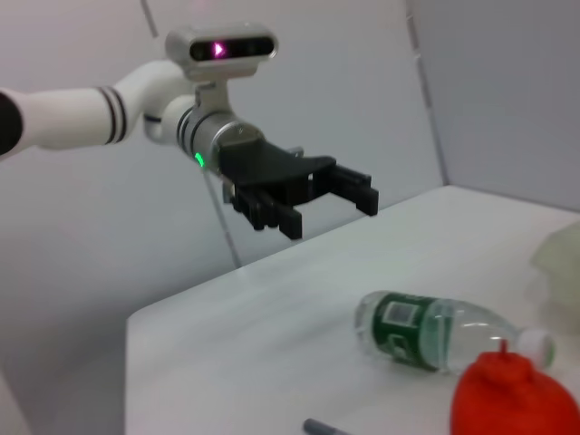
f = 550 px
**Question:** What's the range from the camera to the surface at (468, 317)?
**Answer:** 460 millimeters.

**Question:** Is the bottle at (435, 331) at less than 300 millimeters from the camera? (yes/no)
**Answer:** No.

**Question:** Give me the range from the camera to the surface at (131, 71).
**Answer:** 816 millimeters.

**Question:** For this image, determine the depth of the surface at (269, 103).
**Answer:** 888 millimeters.

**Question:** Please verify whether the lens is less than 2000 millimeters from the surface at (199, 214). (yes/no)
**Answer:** Yes.

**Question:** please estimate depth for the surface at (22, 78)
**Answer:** 777 millimeters.

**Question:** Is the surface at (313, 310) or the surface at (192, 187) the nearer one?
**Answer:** The surface at (313, 310).

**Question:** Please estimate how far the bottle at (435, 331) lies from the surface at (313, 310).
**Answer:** 236 millimeters.

